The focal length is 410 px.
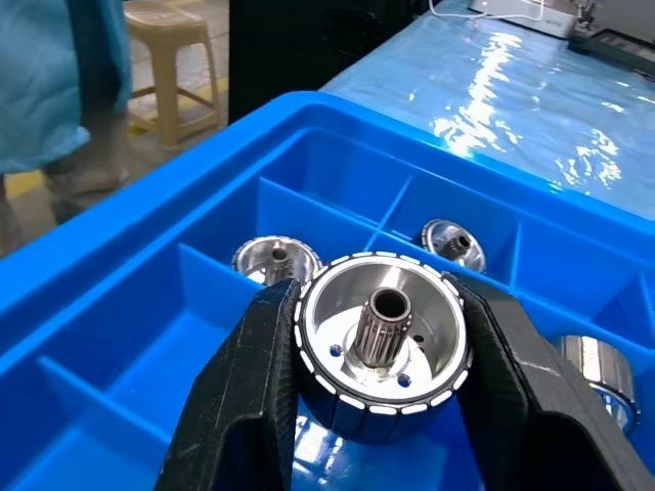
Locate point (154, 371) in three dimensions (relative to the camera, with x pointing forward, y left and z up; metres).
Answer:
(0.133, 0.056, -0.042)

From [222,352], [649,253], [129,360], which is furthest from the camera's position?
[649,253]

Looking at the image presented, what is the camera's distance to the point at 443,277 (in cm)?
8.6

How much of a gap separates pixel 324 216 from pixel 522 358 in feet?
0.350

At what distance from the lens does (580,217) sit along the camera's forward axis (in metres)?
0.173

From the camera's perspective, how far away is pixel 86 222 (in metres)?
0.112

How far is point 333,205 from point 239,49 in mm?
747

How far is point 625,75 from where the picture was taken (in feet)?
2.074

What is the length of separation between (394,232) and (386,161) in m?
0.035

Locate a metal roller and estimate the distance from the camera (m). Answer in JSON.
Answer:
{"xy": [381, 343], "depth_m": 0.074}

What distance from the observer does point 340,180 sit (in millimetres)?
204

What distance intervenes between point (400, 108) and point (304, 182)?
185 mm

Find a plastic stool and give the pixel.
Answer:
[169,61]

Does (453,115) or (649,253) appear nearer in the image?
(649,253)

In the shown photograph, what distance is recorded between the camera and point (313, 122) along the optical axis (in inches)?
7.80

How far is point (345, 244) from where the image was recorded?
0.536 ft

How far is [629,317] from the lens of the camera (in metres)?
0.167

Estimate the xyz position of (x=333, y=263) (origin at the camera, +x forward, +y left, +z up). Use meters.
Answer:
(0.090, -0.002, -0.004)

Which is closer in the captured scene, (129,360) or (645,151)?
(129,360)
